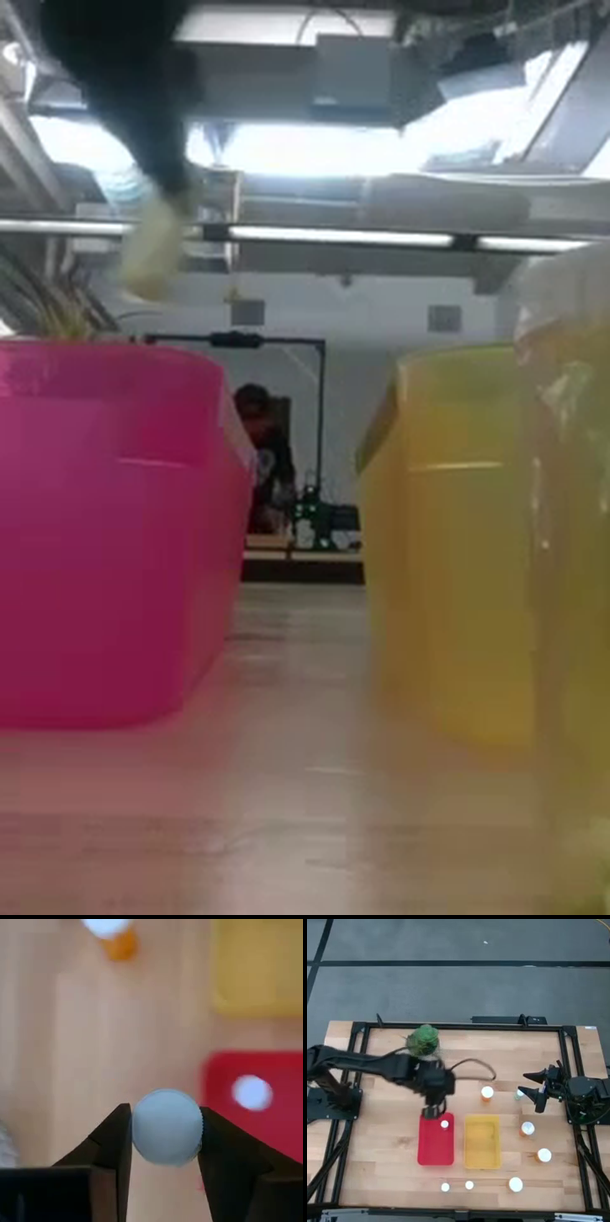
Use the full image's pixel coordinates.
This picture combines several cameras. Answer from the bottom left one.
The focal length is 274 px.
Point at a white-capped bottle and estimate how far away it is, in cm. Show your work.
Location: (167, 1127)
Endpoints: (165, 1165), (169, 1088)
Apparent size = √((169 - 165)² + (1165 - 1088)²) = 77 px
Real size ≈ 2.8 cm
Distance = focal length × real size / apparent size = 274 × 2.8 / 77 = 10.0 cm
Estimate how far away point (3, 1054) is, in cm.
31.4
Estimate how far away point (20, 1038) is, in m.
0.312
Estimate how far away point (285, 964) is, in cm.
27.9
